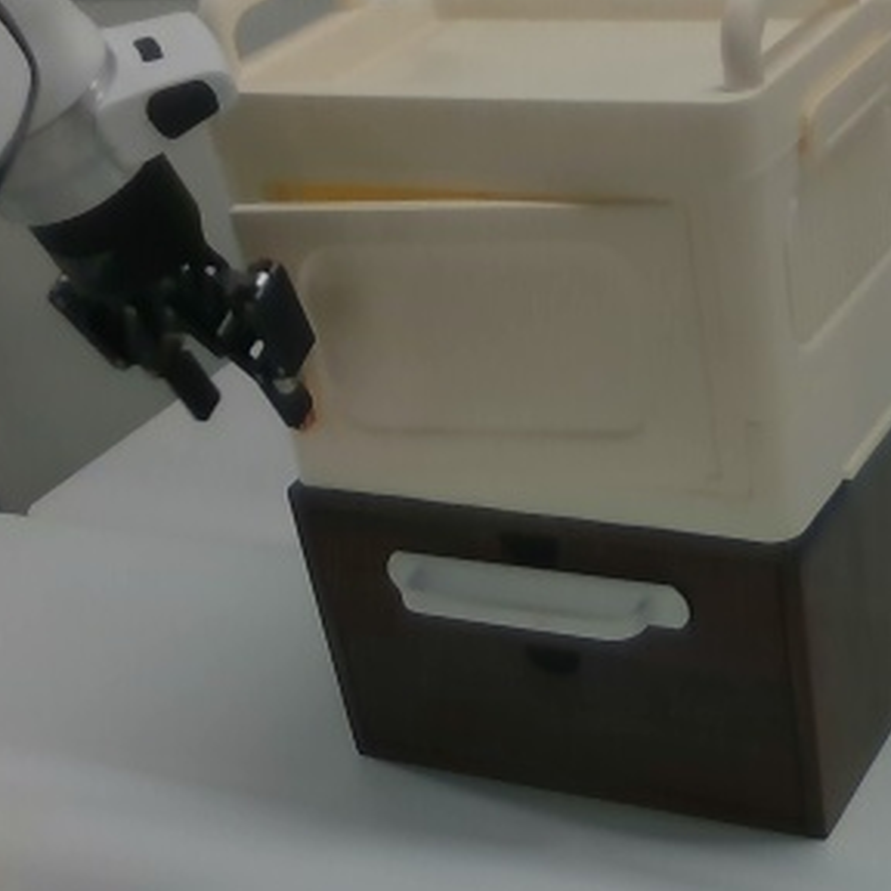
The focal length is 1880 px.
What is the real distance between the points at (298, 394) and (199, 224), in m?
0.111
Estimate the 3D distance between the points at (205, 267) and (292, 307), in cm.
4.8
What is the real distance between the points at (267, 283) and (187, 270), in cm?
4.0
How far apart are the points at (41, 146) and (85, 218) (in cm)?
5.5
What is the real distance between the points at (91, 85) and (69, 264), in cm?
9.9
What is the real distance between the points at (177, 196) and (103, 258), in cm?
4.8
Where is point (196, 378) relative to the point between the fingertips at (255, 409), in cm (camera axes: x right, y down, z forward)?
-3.2, -1.7, -0.3
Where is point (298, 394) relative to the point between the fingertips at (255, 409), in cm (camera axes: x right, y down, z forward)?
3.0, -0.3, -3.3
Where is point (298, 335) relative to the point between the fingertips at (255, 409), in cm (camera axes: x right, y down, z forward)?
3.6, -3.0, -6.2
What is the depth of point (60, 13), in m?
0.838
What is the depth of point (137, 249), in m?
0.911
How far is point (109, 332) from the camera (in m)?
1.012
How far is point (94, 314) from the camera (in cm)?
100.3
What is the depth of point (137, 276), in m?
0.921
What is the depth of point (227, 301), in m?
0.973
